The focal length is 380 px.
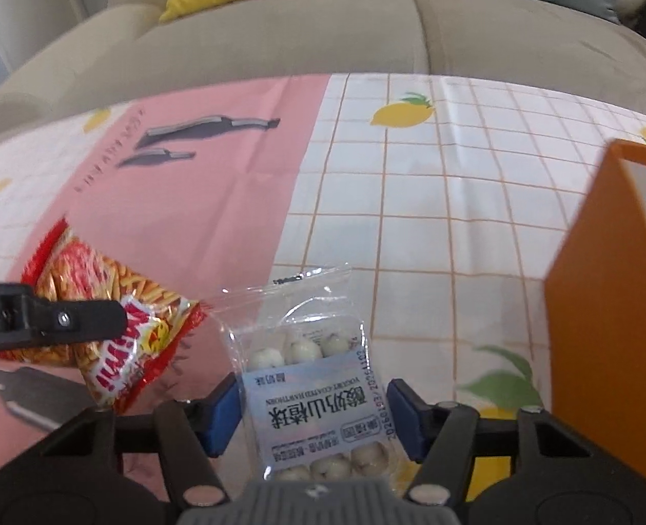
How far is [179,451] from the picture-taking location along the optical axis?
2.62 inches

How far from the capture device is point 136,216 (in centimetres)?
31.8

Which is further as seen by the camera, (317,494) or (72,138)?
(72,138)

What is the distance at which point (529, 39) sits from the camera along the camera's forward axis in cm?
49.3

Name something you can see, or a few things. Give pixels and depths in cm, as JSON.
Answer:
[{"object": "orange box", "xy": [632, 307], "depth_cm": 11.3}, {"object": "beige sofa", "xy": [374, 25], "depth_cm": 56.0}]

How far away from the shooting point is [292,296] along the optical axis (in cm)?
14.5

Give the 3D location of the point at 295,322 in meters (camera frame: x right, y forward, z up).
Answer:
(-0.010, 0.139, -0.022)

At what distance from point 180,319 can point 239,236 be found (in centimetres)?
10.7

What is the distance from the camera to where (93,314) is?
0.428 ft

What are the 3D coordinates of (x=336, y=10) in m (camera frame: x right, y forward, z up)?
(0.027, 0.617, 0.481)

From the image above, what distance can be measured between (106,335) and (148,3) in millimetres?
1312

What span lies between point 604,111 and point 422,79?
24.5cm

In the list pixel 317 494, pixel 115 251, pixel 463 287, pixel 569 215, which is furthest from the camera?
pixel 115 251

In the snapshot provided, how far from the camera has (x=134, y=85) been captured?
54.9cm

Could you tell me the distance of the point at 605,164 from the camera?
0.14m

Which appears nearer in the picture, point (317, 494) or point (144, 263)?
point (317, 494)

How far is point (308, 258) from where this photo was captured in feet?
0.86

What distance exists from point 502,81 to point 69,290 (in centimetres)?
50.4
